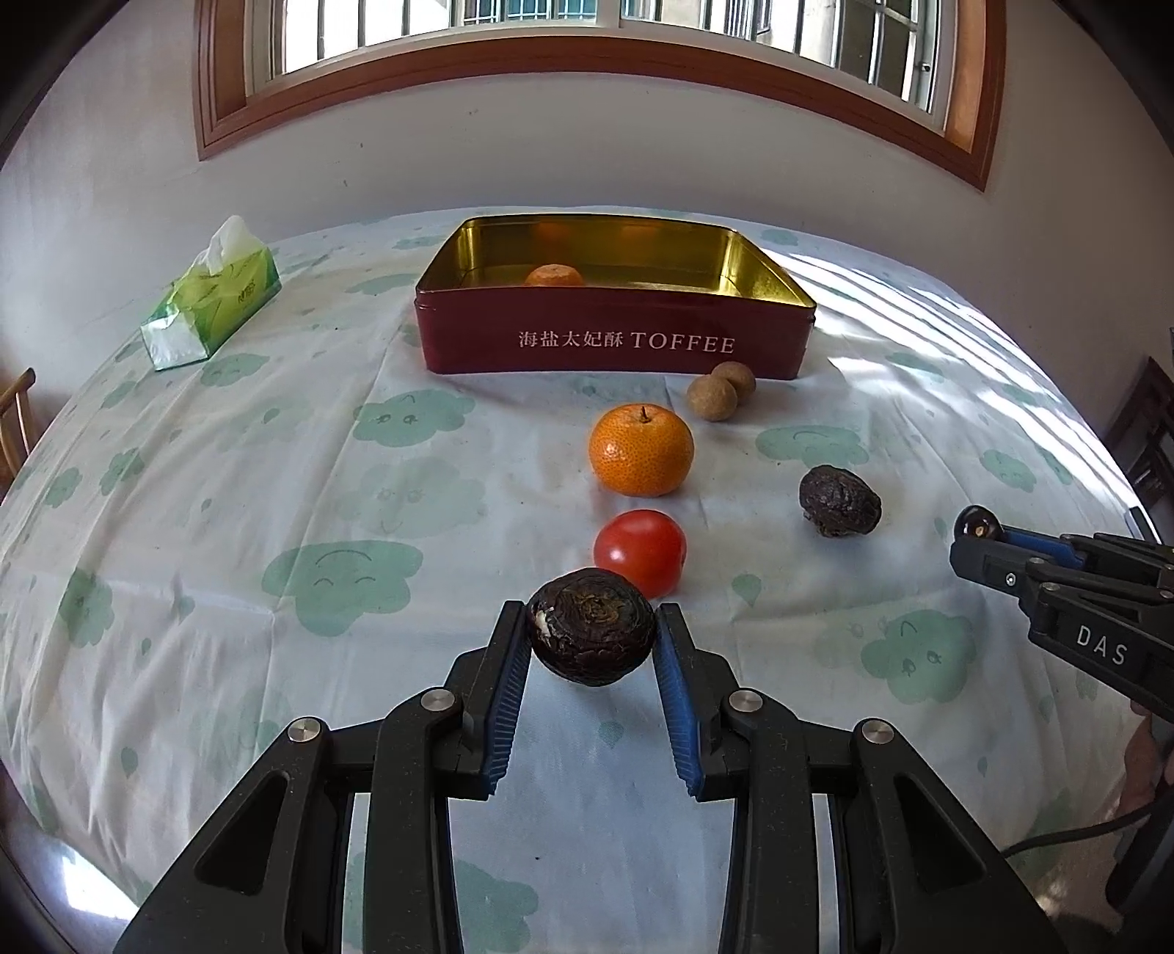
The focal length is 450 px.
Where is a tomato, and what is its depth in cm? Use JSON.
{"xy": [640, 551], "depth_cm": 14.3}
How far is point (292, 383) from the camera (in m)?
0.240
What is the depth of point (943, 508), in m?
0.194
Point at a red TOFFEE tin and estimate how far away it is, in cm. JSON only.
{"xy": [624, 346], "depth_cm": 24.1}
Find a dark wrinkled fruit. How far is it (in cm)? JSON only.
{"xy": [591, 637], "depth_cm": 10.3}
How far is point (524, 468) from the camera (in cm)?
19.7
